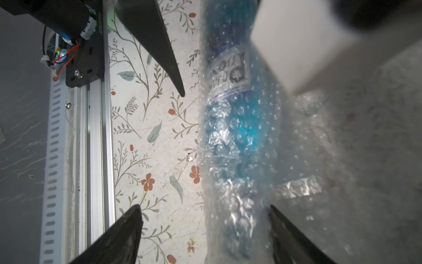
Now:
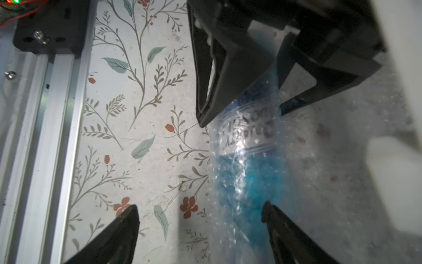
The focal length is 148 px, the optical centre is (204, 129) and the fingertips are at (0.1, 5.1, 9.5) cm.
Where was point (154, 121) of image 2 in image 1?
[159, 109]
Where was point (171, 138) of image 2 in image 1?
[174, 120]
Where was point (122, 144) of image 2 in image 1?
[140, 133]
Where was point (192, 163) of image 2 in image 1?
[194, 136]
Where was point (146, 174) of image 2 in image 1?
[159, 153]
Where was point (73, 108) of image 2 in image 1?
[105, 117]
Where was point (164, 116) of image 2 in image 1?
[166, 103]
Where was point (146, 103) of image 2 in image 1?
[151, 97]
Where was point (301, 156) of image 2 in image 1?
[305, 103]
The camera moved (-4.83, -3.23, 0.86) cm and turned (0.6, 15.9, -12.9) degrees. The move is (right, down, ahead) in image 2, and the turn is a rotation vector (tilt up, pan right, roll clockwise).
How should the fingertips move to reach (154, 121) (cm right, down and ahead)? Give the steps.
Same point in image 1: (159, 109)
Lens distortion: small
With the camera's turn undone = (159, 109) rotated by (-0.6, -15.9, 12.9) degrees = (116, 92)
Shift in x = 116 − 154 = -38 px
Pixels from centre = 116 − 204 = -88 px
Depth = (focal length × move right − pixels from centre × move ahead) ÷ shift = (148 × (-4.83) − (-88) × 0.86) ÷ (-38) = (-714.84 − (-75.68)) ÷ (-38) = -639.16 ÷ (-38) = 16.8 cm
Right of the camera = (x − centre x) × depth ÷ focal length = (154 − 204) × 16.8 ÷ 148 = -5.7 cm
Down from the camera = (y − centre y) × depth ÷ focal length = (121 − 129) × 16.8 ÷ 148 = -0.9 cm
From the fingertips = (right, down, depth) − fingertips = (-5.7, -0.9, 16.8) − (0.1, 5.1, 9.5) = (-5.8, -6.0, 7.3) cm
Is that point where the fingertips would close? no
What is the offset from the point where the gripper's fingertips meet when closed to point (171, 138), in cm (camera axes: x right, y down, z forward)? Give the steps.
Same point in image 1: (174, 120)
Lens distortion: small
With the camera's turn undone = (174, 120) rotated by (-0.6, -15.9, 12.9) degrees = (131, 109)
Shift in x = 131 − 171 = -40 px
Pixels from centre = 131 − 204 = -73 px
Depth = (focal length × move right − pixels from centre × move ahead) ÷ shift = (148 × (-4.83) − (-73) × 0.86) ÷ (-40) = (-714.84 − (-62.78)) ÷ (-40) = -652.06 ÷ (-40) = 16.3 cm
Right of the camera = (x − centre x) × depth ÷ focal length = (171 − 204) × 16.3 ÷ 148 = -3.6 cm
Down from the camera = (y − centre y) × depth ÷ focal length = (138 − 129) × 16.3 ÷ 148 = 1.0 cm
From the fingertips = (right, down, depth) − fingertips = (-3.6, 1.0, 16.3) − (0.1, 5.1, 9.5) = (-3.7, -4.1, 6.8) cm
Is that point where the fingertips would close? no
